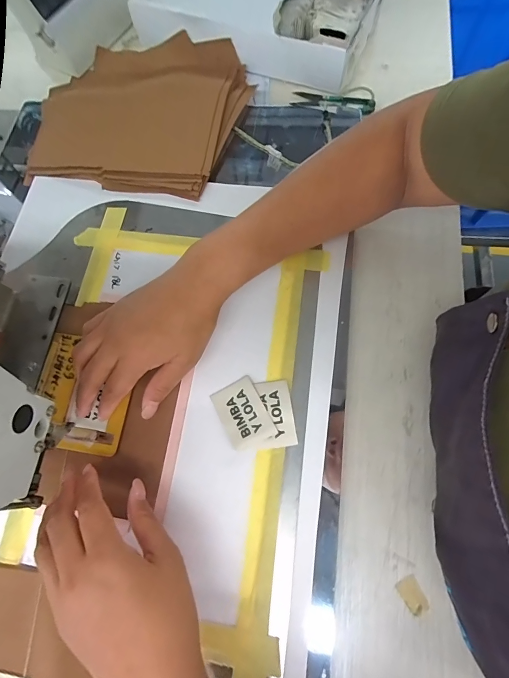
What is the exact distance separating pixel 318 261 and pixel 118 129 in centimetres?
32.5

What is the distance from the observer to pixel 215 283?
280mm

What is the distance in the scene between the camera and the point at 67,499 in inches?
10.17

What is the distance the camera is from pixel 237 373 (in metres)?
0.324

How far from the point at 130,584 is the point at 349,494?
0.601ft

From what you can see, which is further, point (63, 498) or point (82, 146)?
point (82, 146)

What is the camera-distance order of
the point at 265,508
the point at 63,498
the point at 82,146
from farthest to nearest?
the point at 82,146
the point at 265,508
the point at 63,498

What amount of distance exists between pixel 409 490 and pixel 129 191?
1.397 ft

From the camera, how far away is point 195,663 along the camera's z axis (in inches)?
8.42

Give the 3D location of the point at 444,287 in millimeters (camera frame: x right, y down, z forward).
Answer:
(194, -53, 350)

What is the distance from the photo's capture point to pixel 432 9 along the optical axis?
46.1 centimetres

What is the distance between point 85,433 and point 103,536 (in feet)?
0.362

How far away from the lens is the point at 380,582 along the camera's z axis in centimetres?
28.5

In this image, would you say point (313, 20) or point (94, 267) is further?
point (313, 20)

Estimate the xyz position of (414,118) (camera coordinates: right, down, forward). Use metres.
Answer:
(0.127, -0.177, 0.269)

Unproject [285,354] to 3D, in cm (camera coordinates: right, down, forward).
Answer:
(2.9, 1.4, 32.3)

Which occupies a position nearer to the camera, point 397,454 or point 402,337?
point 397,454

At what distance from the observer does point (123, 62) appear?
1.604ft

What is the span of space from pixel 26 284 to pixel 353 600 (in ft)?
1.378

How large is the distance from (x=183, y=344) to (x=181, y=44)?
1.490 feet

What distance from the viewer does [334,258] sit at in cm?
35.1

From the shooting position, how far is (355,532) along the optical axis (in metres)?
0.296

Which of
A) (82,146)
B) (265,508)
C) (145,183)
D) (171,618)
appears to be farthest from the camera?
(82,146)
